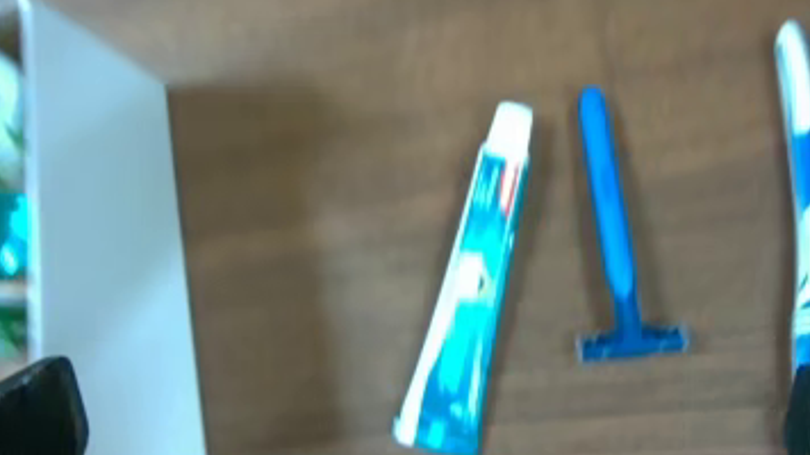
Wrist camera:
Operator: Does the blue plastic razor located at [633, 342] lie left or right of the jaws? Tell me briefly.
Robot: The blue plastic razor located at [633, 342]? right.
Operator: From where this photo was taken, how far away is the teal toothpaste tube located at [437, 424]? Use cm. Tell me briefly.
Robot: Approximately 29.6 cm.
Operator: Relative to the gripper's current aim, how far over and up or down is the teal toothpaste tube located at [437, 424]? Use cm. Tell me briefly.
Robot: Just 0.7 cm to the left and 16.0 cm down.
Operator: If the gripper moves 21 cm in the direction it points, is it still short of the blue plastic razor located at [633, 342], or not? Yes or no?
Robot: No
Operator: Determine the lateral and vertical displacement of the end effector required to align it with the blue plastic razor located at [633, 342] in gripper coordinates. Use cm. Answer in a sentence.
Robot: The alignment correction needed for the blue plastic razor located at [633, 342] in the gripper's frame is 7.0 cm to the right and 12.4 cm down.
